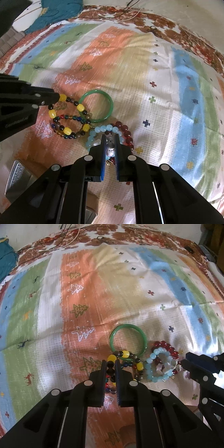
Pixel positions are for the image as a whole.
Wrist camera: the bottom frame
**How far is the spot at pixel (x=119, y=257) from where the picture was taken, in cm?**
31.3 centimetres

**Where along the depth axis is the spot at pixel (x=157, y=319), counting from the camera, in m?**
0.224 metres

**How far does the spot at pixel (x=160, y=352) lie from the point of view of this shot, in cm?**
19.4 centimetres

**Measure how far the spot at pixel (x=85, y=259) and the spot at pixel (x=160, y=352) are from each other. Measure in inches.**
15.0 inches

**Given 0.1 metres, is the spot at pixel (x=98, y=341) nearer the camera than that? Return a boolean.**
False

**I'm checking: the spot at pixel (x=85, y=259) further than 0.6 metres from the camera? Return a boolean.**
False

